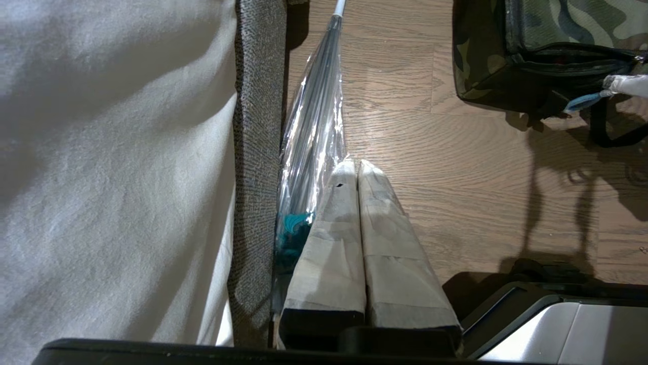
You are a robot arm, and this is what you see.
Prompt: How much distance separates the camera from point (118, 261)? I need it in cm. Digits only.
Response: 13.4

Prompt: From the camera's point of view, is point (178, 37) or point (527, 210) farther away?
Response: point (527, 210)

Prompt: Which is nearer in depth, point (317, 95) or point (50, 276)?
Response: point (50, 276)

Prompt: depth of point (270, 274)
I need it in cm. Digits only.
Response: 45.6

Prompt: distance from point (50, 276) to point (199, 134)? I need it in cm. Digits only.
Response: 12.1

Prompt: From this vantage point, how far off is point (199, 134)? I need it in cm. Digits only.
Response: 20.9

